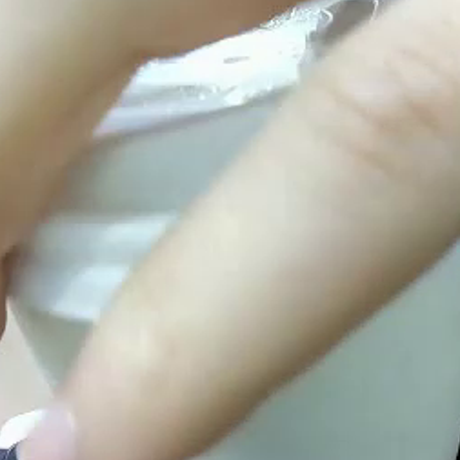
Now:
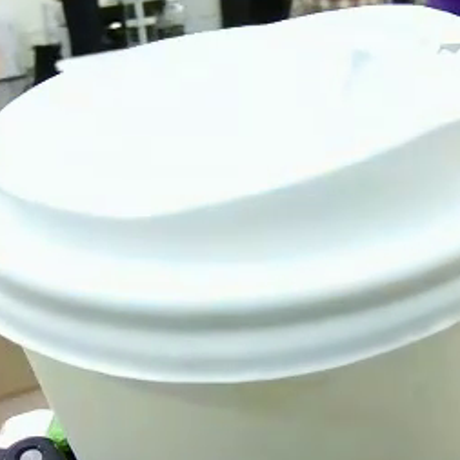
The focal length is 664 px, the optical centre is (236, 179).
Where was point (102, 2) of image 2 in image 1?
hidden
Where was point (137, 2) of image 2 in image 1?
hidden
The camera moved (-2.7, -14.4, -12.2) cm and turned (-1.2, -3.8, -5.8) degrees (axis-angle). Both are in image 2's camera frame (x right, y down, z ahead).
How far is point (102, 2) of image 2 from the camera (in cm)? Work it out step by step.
Match in image 1: hidden, so can't triangulate
Estimated depth ≈ 469.7 cm
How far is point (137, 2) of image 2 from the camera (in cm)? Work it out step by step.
Match in image 1: hidden, so can't triangulate
Estimated depth ≈ 497.1 cm
